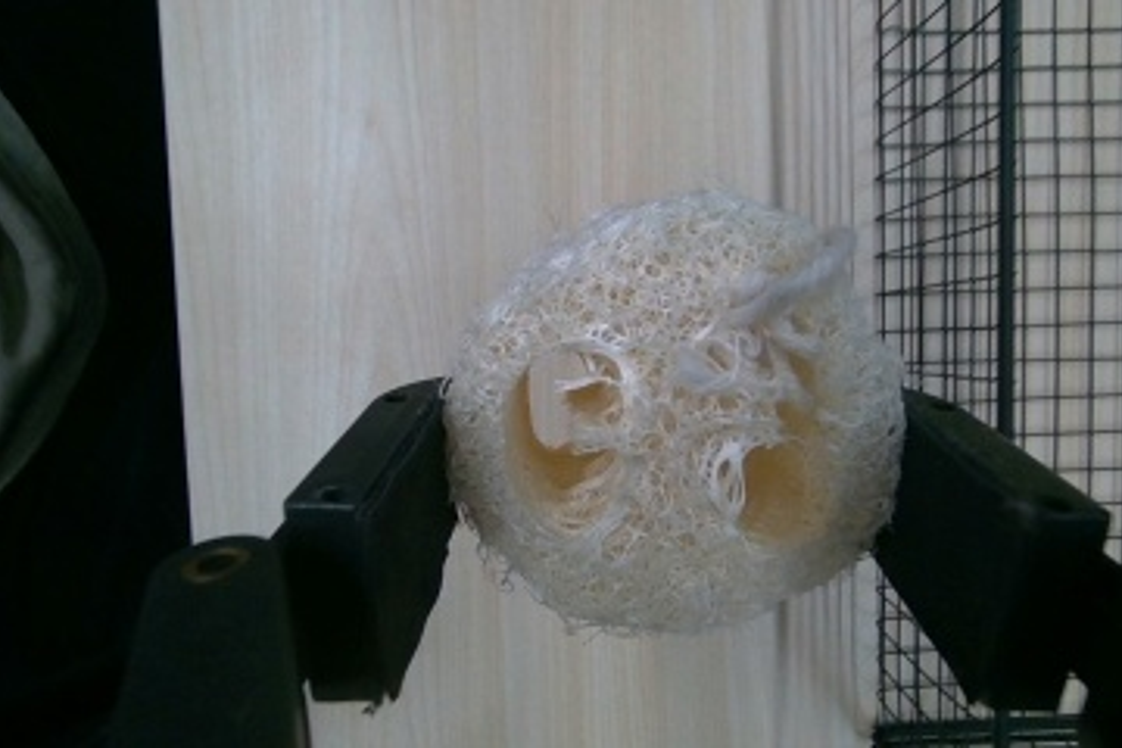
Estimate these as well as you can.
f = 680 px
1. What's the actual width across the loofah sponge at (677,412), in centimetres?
5.5
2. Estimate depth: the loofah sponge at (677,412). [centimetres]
7.3
